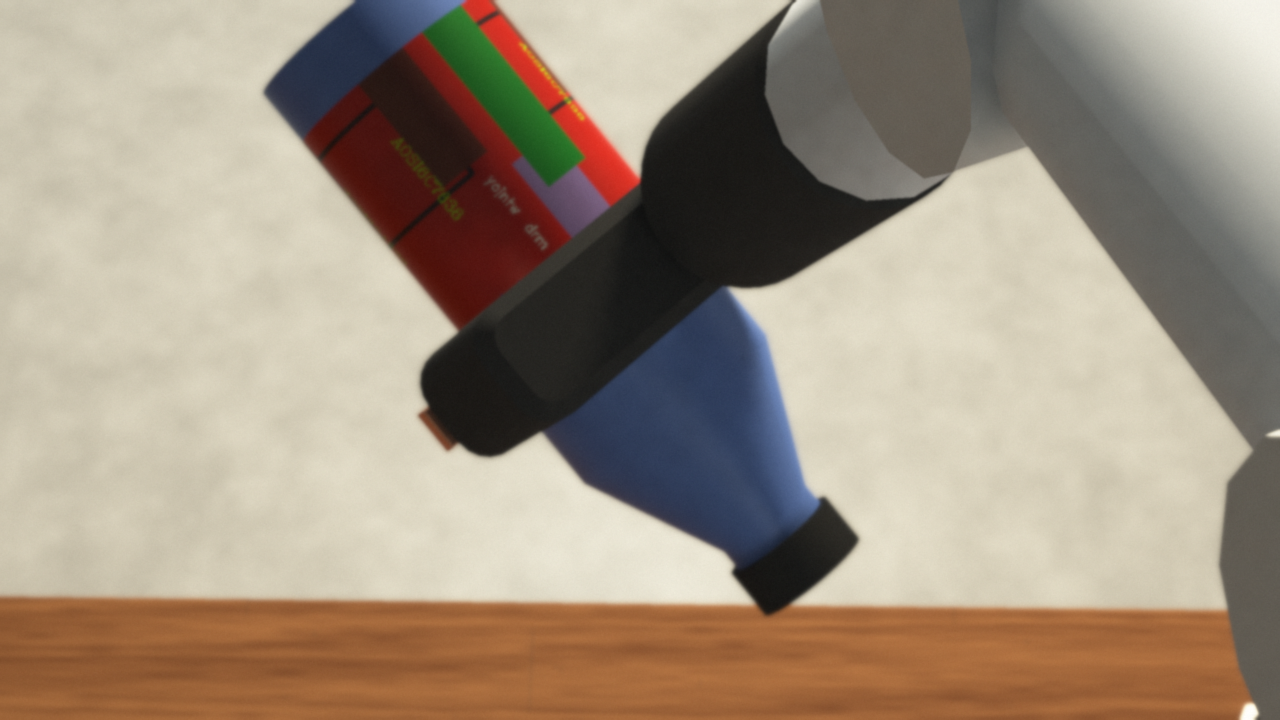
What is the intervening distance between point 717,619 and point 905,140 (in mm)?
491

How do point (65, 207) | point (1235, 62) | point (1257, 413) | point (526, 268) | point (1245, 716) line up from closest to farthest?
1. point (1257, 413)
2. point (1235, 62)
3. point (526, 268)
4. point (1245, 716)
5. point (65, 207)

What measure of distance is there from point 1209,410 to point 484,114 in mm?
1487

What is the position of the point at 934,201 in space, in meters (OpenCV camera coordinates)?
(0.250, -0.134, 2.107)

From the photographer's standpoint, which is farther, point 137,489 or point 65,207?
point 65,207

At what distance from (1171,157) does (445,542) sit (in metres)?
1.625

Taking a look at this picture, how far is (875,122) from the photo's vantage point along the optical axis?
0.382 meters

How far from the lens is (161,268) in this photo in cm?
206.1

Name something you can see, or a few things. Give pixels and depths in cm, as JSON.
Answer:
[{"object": "bottle", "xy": [500, 203], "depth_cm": 57.1}]

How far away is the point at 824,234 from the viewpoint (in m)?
0.452

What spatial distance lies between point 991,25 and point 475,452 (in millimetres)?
213

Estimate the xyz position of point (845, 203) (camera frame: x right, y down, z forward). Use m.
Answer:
(0.036, -0.027, 0.433)

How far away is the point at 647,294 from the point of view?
19.37 inches

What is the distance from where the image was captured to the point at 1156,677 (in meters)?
0.835

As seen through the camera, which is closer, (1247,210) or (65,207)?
(1247,210)

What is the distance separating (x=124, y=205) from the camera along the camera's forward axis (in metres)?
2.104

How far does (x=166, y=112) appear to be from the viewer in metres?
2.169

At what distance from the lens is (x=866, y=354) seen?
200.7cm
